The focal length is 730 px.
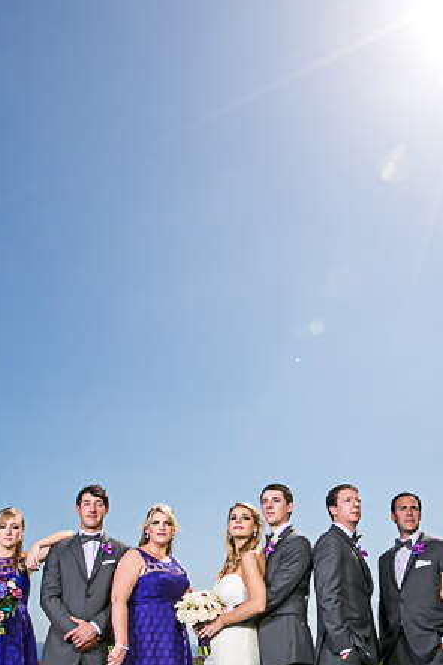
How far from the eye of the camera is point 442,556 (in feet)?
17.9

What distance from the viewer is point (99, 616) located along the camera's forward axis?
5.51 metres

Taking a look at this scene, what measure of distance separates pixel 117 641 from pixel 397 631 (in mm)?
2192

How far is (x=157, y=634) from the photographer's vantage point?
5337 mm

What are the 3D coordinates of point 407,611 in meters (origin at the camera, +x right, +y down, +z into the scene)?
(1.44, 2.20, 5.34)

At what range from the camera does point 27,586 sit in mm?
5755

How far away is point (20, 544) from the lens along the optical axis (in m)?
5.89

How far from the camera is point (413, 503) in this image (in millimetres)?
5764

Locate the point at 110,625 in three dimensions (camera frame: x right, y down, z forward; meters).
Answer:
(-0.89, 2.37, 5.51)

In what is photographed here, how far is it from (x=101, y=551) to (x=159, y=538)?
0.52 m

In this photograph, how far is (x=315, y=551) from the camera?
5.23m

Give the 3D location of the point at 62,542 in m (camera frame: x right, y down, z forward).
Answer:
(-1.31, 1.77, 5.79)

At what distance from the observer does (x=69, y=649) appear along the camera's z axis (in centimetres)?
536

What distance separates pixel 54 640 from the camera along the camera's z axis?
5.51 metres

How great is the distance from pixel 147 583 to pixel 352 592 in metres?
1.58
